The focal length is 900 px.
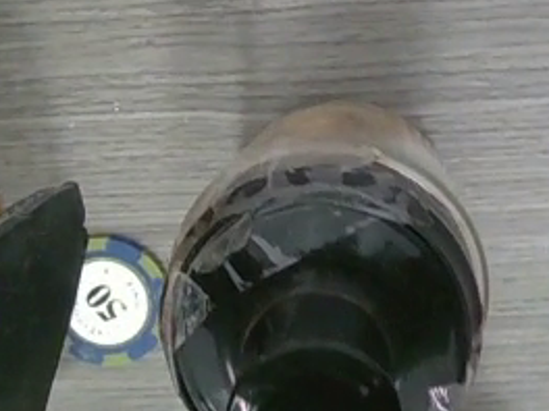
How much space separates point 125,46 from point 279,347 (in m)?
0.157

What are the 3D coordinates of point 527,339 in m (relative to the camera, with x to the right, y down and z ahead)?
(0.076, 0.040, 0.268)

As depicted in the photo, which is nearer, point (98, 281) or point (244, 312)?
point (244, 312)

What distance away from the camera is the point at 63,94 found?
26.8cm

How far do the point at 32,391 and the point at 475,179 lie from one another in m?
0.160

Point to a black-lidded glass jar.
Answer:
(327, 320)

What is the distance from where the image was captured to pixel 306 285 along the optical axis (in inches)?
5.51

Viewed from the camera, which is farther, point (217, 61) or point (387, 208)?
point (217, 61)

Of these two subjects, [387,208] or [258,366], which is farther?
[387,208]

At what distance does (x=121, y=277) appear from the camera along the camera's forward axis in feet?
0.904

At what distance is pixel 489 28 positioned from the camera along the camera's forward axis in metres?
0.249

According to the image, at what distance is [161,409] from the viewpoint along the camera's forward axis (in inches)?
11.29

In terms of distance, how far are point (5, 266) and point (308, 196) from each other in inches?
2.14

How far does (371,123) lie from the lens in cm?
21.9

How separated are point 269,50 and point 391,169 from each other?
0.102 m

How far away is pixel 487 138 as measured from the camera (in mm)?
256

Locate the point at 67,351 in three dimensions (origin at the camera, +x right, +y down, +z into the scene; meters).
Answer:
(-0.063, 0.044, 0.286)

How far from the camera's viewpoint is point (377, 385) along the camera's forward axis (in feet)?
0.409
